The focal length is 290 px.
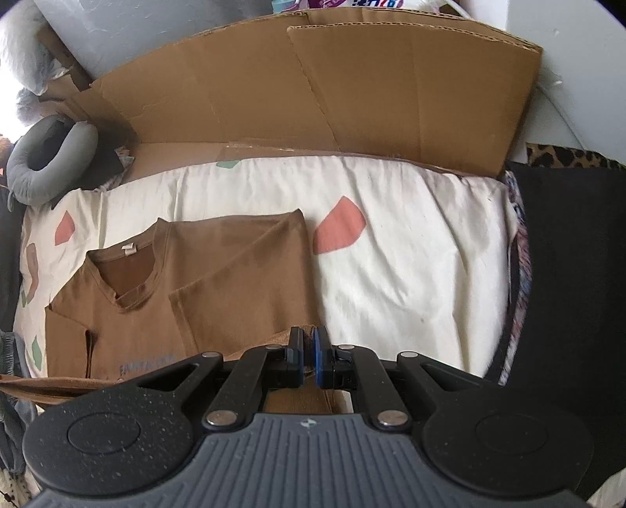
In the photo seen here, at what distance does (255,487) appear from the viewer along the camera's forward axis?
1.47 inches

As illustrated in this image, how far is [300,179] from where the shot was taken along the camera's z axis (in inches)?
15.18

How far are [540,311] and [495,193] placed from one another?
0.185 meters

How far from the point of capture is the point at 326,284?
0.324 meters

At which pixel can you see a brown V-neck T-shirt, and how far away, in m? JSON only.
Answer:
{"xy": [219, 266], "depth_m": 0.359}

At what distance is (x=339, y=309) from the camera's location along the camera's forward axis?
31.1 centimetres

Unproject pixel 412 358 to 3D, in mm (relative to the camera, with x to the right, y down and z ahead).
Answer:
(33, 30, 88)

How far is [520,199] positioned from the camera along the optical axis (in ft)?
0.627

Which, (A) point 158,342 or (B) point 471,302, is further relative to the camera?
(A) point 158,342

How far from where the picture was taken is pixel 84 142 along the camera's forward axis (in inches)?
18.43

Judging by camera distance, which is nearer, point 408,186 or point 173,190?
point 408,186

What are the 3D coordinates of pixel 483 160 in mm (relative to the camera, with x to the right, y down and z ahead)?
(211, -129, 295)

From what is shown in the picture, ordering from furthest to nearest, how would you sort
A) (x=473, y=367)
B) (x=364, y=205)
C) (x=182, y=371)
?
1. (x=364, y=205)
2. (x=473, y=367)
3. (x=182, y=371)

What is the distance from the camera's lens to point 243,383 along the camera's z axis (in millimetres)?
71

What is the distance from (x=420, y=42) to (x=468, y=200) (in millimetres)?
188

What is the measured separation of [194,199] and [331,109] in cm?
25.1

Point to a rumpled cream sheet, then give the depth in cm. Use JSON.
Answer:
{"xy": [411, 274], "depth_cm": 30.1}

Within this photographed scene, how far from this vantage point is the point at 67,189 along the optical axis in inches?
18.51

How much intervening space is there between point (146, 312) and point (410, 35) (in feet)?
1.476
